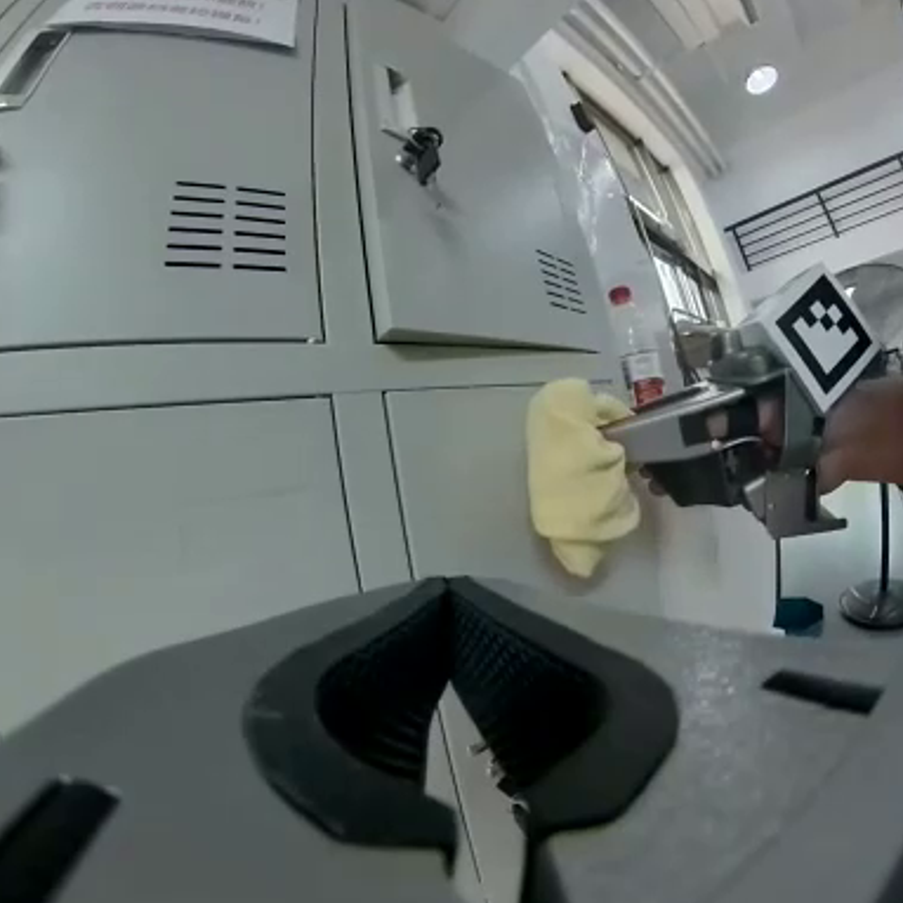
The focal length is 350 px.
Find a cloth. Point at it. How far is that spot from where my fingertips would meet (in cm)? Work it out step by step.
Where the fingertips would meet: pixel (463, 568), depth ≈ 11.0 cm
Cloth: pixel (585, 505), depth ≈ 19.9 cm
Forward = object depth − fingertip depth = 19.9 − 11.0 = 8.9 cm
Right of the fingertips ≈ 7.9 cm
Down from the fingertips ≈ 0.7 cm
Straight-line distance = √(forward² + right² + down²) = √(8.9² + 7.9² + 0.7²) = 11.9 cm
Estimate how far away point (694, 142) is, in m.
3.983
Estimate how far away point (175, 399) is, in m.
0.148
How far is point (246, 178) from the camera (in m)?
0.184
